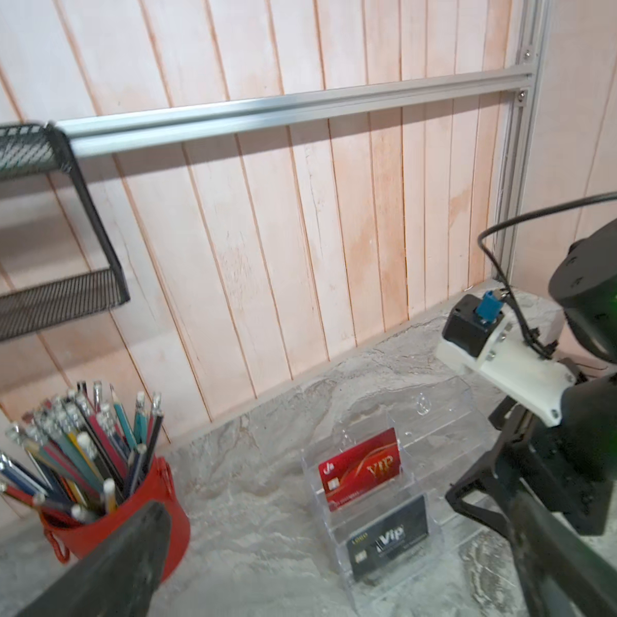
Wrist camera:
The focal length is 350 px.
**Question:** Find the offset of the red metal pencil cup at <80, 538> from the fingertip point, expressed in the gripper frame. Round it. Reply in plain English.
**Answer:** 21cm to the left, 19cm down and 11cm forward in the gripper frame.

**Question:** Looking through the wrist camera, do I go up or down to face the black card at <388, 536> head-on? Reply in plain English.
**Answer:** It has to go down to point at the black card at <388, 536>.

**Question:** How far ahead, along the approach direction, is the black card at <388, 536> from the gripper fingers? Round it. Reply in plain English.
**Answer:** About 14cm along the axis.

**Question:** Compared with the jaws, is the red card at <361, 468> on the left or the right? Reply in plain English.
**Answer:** right

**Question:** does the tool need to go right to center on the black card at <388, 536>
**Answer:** Yes.

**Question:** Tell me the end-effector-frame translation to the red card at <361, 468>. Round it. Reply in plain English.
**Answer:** The hand-frame displacement from the fingertips to the red card at <361, 468> is 2cm to the right, 19cm down and 18cm forward.

